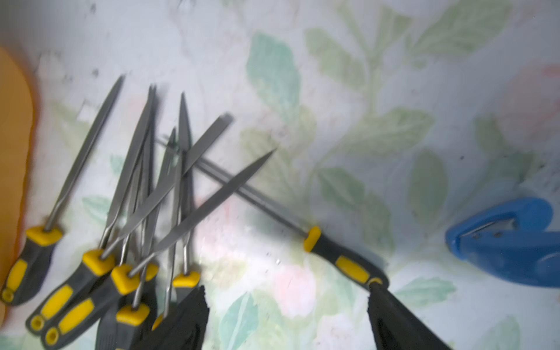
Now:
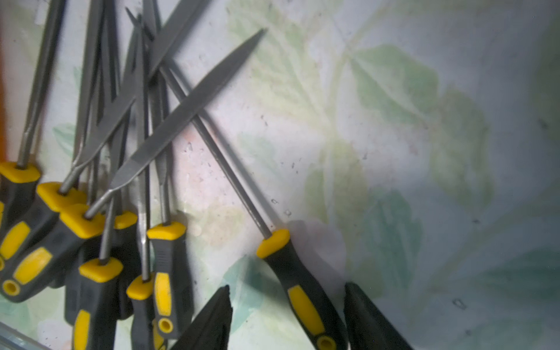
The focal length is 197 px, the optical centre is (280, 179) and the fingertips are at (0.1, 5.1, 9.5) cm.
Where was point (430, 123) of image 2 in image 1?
[361, 210]
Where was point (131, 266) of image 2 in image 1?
[153, 309]
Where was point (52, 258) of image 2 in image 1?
[94, 310]
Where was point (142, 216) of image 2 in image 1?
[169, 270]
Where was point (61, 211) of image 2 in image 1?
[108, 274]
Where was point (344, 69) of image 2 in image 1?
[314, 177]
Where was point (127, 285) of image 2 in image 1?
[151, 325]
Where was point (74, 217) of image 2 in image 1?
[118, 277]
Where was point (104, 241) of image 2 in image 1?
[137, 292]
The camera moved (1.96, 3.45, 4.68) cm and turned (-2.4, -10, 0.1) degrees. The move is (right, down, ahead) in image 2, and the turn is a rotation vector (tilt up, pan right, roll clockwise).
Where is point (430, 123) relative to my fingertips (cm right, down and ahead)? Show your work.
Match in image 1: (361, 210)
Lens distortion: small, but non-square pixels can throw off triangulation
Estimated depth ≈ 7.6 cm
Right of the camera ≈ 5.8 cm
Down from the camera ≈ -2.0 cm
Offset = (right, down, depth) - fingertips = (5.8, -2.0, 7.6) - (0.1, 5.1, 9.5) = (5.7, -7.1, -1.9) cm
Between the fingers? no
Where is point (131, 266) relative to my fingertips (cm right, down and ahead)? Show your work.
Match in image 1: (153, 309)
Lens distortion: small
With the camera's turn undone = (153, 309) rotated by (2.4, 10, -0.1) degrees = (200, 287)
Disparity in x = 200 - 131 = 69 px
Pixels from centre = 200 - 280 = -80 px
Depth = (focal length · move right - pixels from centre · move ahead) / disparity = (197 · 1.96 - (-80) · 4.68) / 69 = (386.12 - (-374.4)) / 69 = 760.52 / 69 = 11.0 cm
Right of the camera ≈ -8.4 cm
Down from the camera ≈ 4.5 cm
Offset = (right, down, depth) - fingertips = (-8.4, 4.5, 11.0) - (0.1, 5.1, 9.5) = (-8.5, -0.6, 1.5) cm
Between the fingers? no
